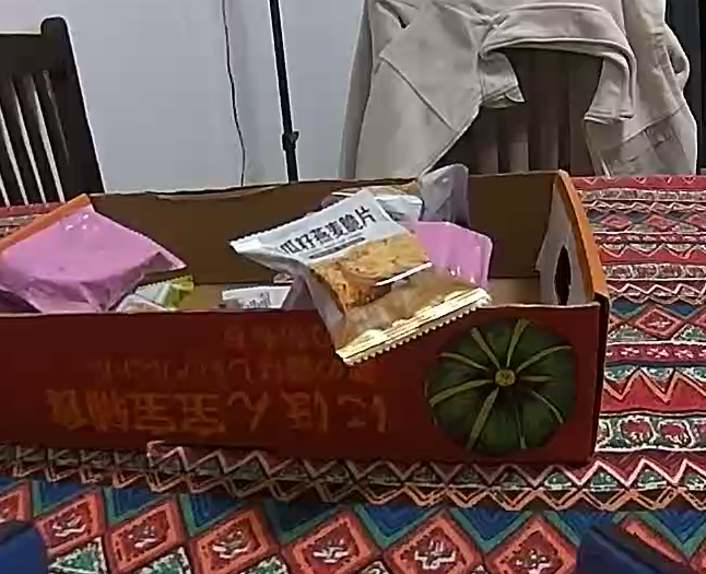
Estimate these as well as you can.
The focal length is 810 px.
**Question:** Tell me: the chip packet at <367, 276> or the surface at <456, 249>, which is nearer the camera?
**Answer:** The chip packet at <367, 276>.

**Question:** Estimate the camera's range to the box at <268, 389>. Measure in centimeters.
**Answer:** 32.0 cm.

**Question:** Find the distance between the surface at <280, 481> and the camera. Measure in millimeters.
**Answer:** 319 mm.

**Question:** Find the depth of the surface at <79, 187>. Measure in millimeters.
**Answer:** 1314 mm.

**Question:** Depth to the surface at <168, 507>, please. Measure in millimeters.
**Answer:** 305 mm.

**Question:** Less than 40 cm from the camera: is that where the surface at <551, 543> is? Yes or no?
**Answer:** Yes.

